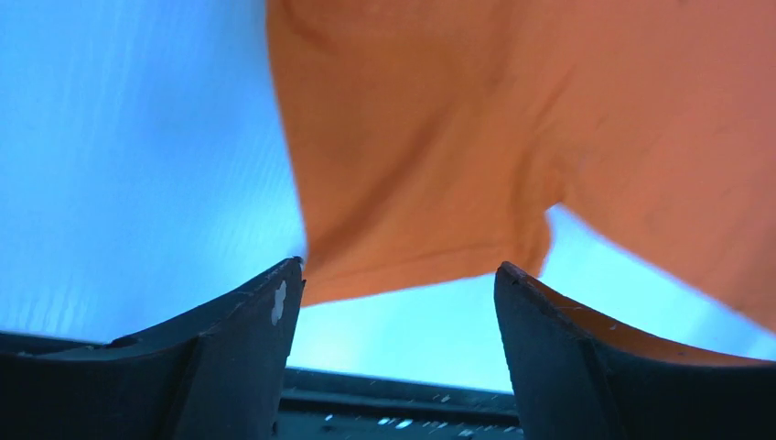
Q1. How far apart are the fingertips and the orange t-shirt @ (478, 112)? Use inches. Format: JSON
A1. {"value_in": 4}

